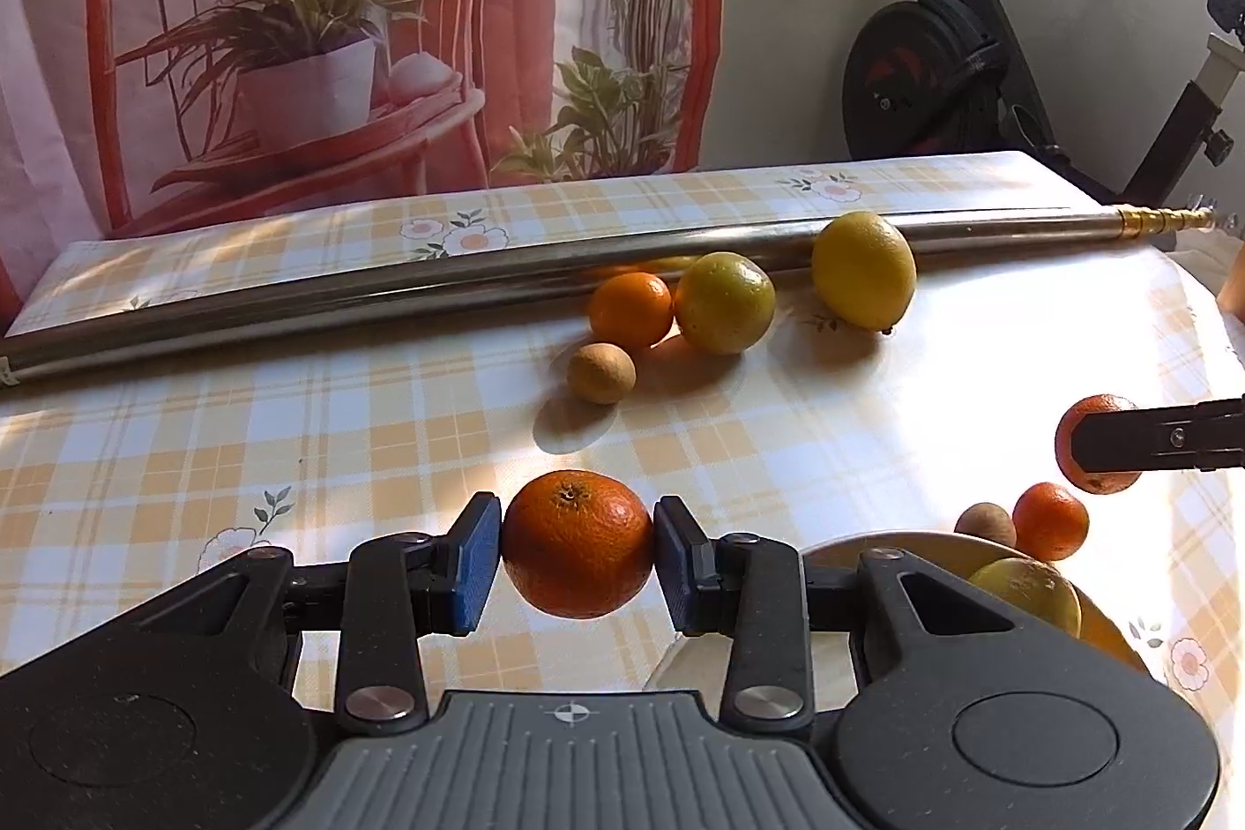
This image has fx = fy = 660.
**Could you tell me whether the small brown round fruit seen at (597, 370) would fit into a gap 0.048 m wide? (yes/no)**
Yes

**When you look at this picture and think about how far things are from the camera, which would you say is nearer, the long metal pole seen at (519, 275) or the exercise bike seen at (935, 71)?**
That would be the long metal pole.

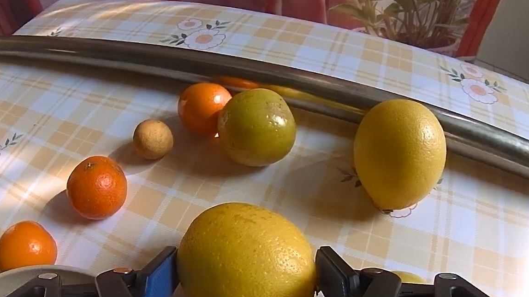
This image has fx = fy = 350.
**Could you tell me whether the small tan round fruit seen at (152, 136) would fit into a gap 0.01 m wide? (yes/no)**
No

**When you look at this picture and think about how far things are from the camera, which would you say is nearer, the large lemon seen at (245, 262) or the long metal tube seen at (332, 96)?**
That would be the large lemon.

